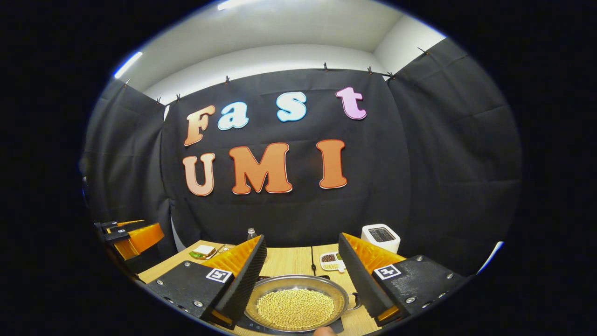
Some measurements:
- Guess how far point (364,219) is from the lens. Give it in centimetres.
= 82.3
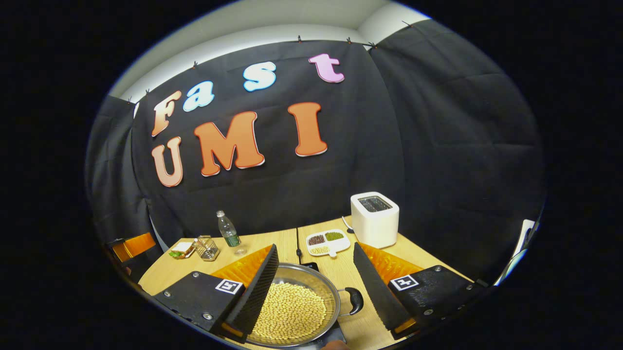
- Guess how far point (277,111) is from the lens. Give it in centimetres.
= 68.4
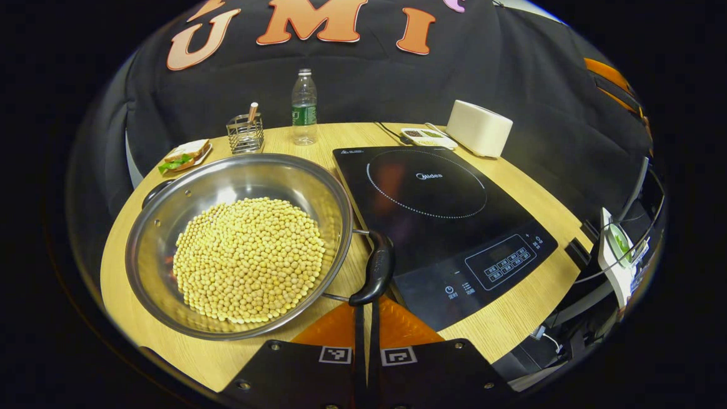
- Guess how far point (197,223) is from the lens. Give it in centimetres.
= 21.3
